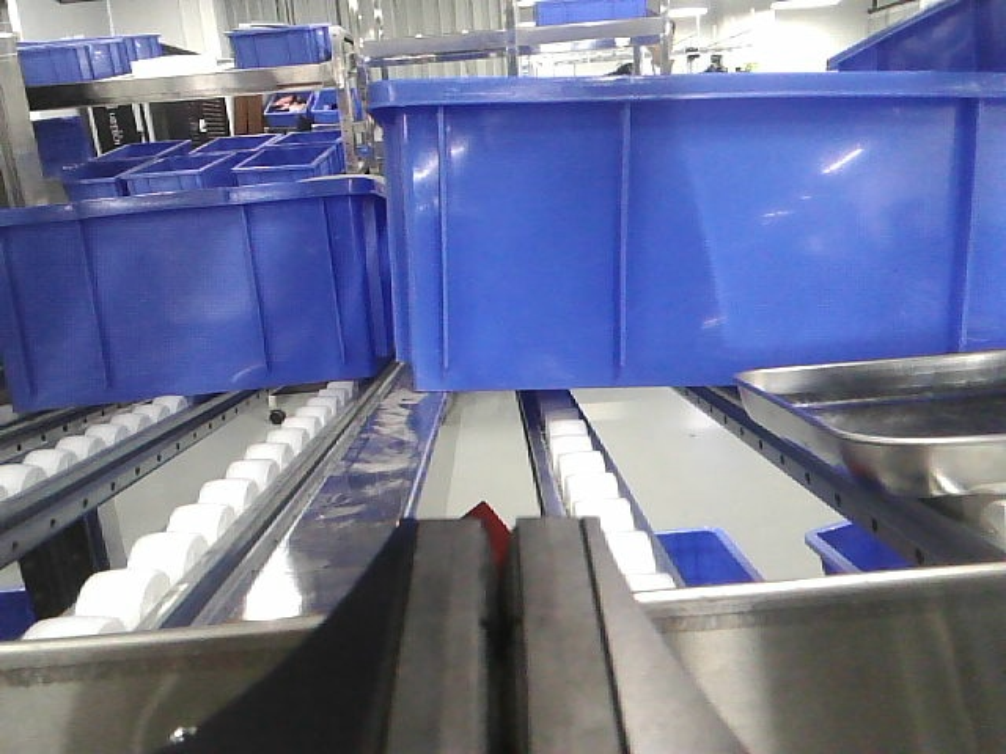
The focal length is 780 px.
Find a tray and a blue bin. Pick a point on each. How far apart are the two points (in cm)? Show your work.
Tray: pixel (914, 424), depth ≈ 39.8 cm
Blue bin: pixel (214, 289), depth ≈ 64.5 cm
Gap across the image ≈ 44.9 cm
Depth gap = 64.5 - 39.8 = 24.7 cm
Distance = √(gap across the image² + depth gap²) = √(44.9² + 24.7²) = 51.2 cm
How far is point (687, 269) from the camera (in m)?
0.457
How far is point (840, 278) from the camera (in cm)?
45.4
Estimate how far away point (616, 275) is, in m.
0.452
